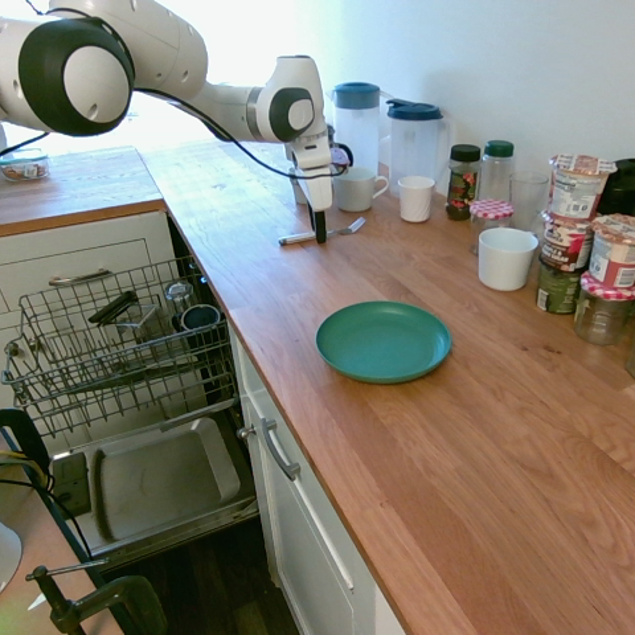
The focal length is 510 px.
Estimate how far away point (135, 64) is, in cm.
58.3
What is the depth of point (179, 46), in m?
0.610
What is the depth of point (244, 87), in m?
0.843
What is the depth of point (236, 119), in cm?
84.5
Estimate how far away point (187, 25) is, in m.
0.623
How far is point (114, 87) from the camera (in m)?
0.500
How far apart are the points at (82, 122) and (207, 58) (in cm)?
22.9
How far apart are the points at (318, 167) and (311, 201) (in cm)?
6.2
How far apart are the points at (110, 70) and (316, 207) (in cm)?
47.3
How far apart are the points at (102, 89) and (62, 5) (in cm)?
12.7
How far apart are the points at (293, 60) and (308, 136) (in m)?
0.127
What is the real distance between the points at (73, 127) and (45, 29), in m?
0.083
